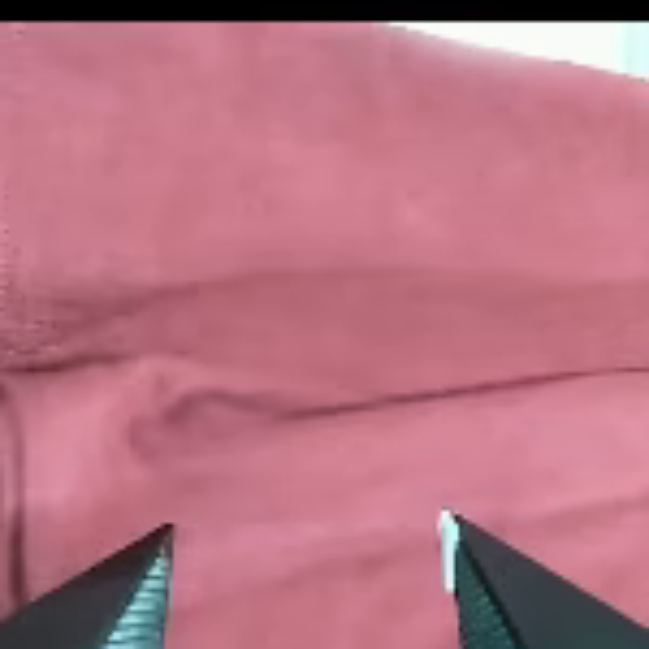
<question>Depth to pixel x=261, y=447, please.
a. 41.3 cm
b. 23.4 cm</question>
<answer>b.</answer>
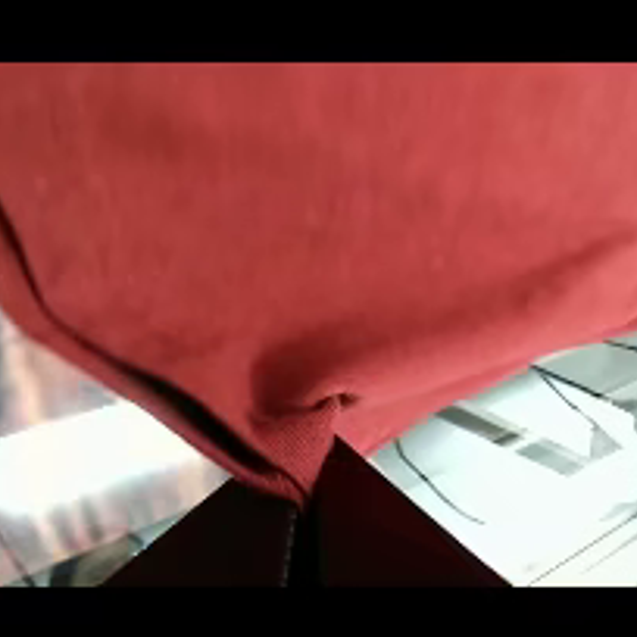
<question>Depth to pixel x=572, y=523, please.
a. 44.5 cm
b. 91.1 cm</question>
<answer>a.</answer>
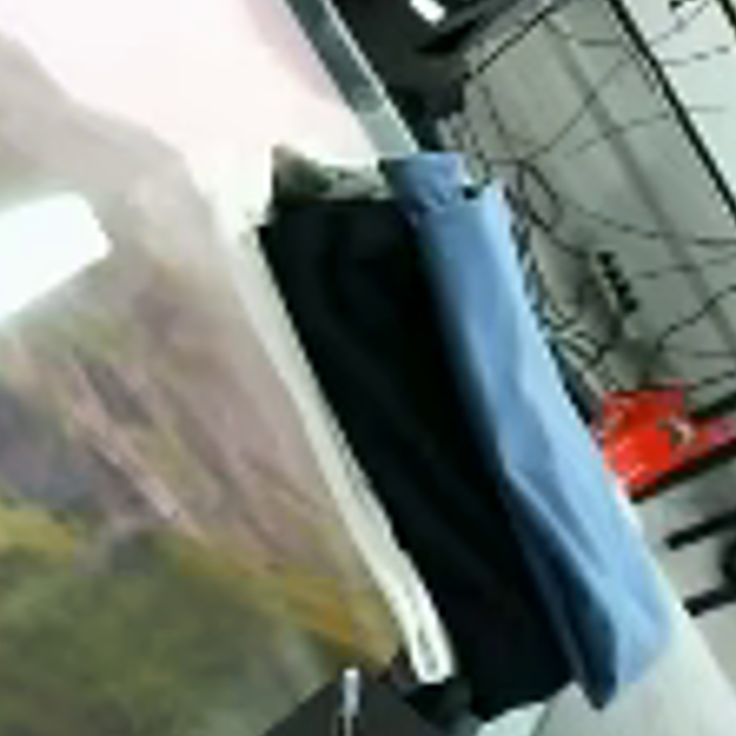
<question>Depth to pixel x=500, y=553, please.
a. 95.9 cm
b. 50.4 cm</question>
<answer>a.</answer>
